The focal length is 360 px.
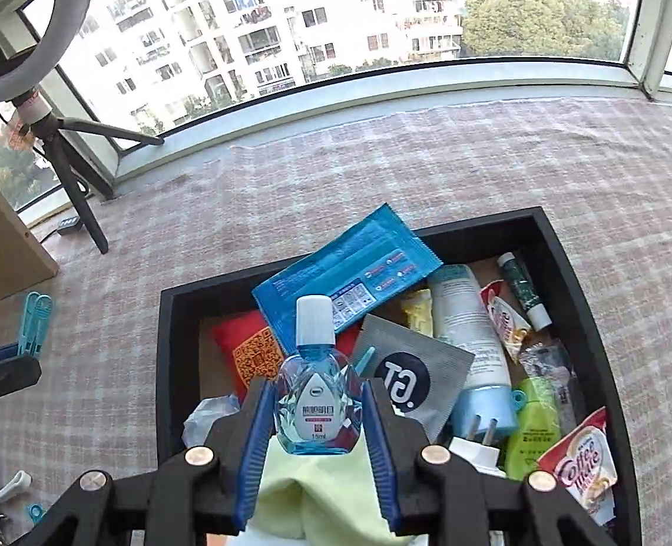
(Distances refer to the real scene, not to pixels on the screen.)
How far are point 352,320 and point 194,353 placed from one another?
146mm

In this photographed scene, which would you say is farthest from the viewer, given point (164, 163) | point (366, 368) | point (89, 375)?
point (164, 163)

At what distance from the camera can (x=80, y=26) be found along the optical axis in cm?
19.5

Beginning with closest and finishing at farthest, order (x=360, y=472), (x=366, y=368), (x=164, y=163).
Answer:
(x=360, y=472), (x=366, y=368), (x=164, y=163)

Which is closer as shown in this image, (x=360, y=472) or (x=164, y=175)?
(x=360, y=472)

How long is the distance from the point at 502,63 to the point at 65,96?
0.592 meters

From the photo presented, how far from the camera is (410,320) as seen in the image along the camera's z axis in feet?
0.803

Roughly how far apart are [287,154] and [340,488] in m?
0.355

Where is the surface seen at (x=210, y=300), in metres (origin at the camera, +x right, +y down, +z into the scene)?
(-0.103, 0.022, 0.286)

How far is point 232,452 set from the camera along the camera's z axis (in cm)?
7.6

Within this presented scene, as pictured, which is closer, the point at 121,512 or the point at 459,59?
the point at 121,512

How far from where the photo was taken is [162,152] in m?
0.441

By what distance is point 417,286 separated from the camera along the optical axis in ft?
0.871

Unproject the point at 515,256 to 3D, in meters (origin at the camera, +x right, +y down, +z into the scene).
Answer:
(0.153, -0.016, 0.283)

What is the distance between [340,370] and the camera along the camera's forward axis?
0.403ft

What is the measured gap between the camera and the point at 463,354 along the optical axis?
0.200 metres

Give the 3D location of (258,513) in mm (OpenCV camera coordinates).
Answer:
(-42, 136, 169)

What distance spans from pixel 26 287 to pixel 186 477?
53.7 centimetres

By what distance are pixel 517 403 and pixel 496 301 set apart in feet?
0.265

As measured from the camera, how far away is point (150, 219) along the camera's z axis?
0.399m

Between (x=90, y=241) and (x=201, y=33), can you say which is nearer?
(x=201, y=33)

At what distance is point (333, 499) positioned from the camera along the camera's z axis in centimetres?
15.7

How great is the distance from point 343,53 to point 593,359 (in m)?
0.433
